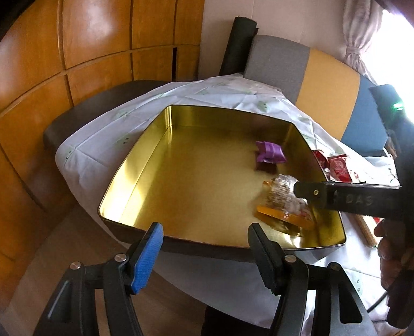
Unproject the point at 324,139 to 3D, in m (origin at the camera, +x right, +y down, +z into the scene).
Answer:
(0.343, -0.091, 0.390)

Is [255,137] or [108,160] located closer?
[108,160]

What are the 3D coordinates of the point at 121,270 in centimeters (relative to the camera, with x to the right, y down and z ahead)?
(-3.9, 4.6, 5.7)

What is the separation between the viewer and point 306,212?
0.583ft

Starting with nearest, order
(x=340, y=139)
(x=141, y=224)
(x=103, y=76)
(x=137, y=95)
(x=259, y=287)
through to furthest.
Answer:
(x=259, y=287) < (x=141, y=224) < (x=137, y=95) < (x=103, y=76) < (x=340, y=139)

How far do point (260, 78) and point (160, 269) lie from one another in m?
1.08

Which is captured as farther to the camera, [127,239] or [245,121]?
[245,121]

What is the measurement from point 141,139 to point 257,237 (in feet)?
0.68

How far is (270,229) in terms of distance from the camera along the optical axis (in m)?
0.19

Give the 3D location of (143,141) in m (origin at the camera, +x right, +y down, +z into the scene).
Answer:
(-0.096, -0.042, 0.237)

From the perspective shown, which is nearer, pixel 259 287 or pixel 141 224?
pixel 259 287

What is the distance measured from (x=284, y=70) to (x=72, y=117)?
3.595ft

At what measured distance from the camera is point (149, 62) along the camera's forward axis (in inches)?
31.83

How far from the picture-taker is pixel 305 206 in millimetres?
180

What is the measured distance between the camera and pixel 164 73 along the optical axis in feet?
3.20

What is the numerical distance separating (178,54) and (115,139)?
1.04m

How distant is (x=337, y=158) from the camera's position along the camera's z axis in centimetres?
25.9

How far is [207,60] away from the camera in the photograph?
123.1cm

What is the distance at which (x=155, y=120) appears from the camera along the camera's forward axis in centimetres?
27.3

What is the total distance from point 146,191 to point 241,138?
0.710ft

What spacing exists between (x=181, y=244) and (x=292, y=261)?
0.10 meters

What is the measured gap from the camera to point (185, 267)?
0.16 metres

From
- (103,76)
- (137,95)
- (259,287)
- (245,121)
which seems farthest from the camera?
(103,76)
